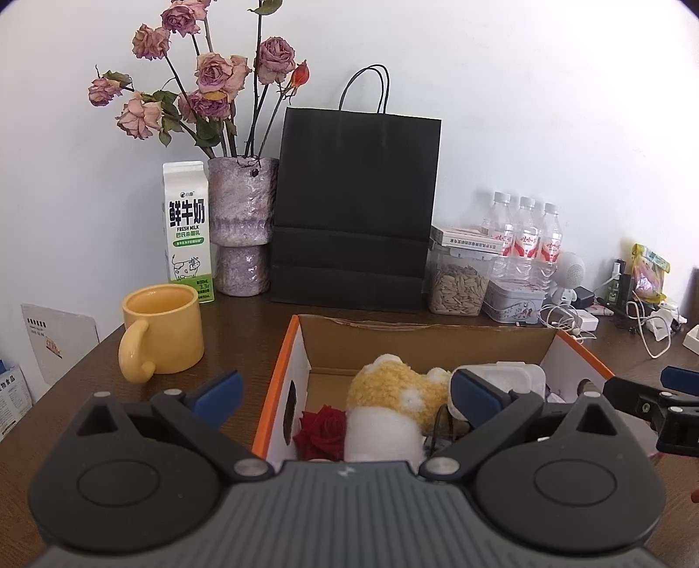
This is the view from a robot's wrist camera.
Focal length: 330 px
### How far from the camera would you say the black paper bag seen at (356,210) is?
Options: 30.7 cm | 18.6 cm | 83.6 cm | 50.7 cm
50.7 cm

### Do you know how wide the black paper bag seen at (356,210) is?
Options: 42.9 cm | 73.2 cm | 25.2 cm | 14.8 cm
25.2 cm

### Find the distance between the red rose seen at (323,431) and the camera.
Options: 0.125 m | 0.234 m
0.234 m

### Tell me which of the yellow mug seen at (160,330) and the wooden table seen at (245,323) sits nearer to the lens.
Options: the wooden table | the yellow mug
the yellow mug

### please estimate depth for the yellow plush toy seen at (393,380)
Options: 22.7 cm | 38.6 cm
22.7 cm

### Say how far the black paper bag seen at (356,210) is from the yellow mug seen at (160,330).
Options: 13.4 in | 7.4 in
13.4 in

